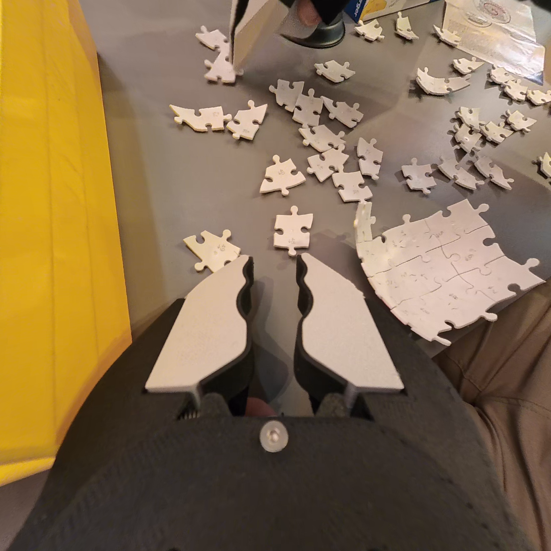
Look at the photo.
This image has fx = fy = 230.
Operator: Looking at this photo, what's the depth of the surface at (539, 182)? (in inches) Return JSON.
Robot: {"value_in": 9.5}
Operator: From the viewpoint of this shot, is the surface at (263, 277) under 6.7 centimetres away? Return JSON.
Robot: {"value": false}
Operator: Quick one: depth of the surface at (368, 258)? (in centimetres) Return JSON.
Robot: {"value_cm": 15.7}
